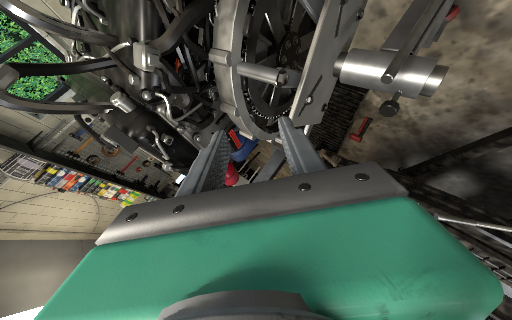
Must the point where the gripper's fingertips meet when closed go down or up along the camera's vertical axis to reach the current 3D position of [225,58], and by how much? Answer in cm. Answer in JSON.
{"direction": "up", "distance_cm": 14.4}

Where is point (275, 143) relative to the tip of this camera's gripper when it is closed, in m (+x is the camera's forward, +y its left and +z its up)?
(3.035, -0.345, 0.264)

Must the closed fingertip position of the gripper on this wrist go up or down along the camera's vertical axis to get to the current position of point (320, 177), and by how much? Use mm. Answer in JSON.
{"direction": "down", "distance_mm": 32}

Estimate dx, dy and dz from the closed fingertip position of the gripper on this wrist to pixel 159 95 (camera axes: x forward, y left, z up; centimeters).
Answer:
(13.2, 16.4, 8.6)

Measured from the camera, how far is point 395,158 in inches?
68.16

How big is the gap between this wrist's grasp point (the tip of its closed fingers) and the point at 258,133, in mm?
300

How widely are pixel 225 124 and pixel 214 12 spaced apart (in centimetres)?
23.5

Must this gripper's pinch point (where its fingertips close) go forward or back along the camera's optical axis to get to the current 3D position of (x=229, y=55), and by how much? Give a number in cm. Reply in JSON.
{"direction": "forward", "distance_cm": 12.5}

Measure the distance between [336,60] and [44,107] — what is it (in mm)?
543

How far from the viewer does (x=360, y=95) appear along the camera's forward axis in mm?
1330

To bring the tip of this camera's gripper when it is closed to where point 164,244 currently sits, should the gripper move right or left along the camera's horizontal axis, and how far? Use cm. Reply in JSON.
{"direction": "left", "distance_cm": 2.7}

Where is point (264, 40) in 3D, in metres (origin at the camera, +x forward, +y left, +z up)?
(0.412, -0.019, 0.268)

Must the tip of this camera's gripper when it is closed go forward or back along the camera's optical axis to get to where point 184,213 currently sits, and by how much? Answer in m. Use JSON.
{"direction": "back", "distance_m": 0.113}

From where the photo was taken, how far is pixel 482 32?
31.80 inches

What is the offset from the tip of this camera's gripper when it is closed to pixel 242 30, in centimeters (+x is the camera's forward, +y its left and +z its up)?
(12.3, 2.0, 19.2)

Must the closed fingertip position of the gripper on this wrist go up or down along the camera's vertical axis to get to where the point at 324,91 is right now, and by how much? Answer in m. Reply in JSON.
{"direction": "up", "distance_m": 0.138}

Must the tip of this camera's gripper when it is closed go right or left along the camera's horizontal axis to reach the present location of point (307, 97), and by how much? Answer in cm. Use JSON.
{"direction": "right", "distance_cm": 10.7}

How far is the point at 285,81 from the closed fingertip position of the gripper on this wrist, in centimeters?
15.4

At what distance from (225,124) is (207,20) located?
225 mm

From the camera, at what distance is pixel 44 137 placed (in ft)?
5.264
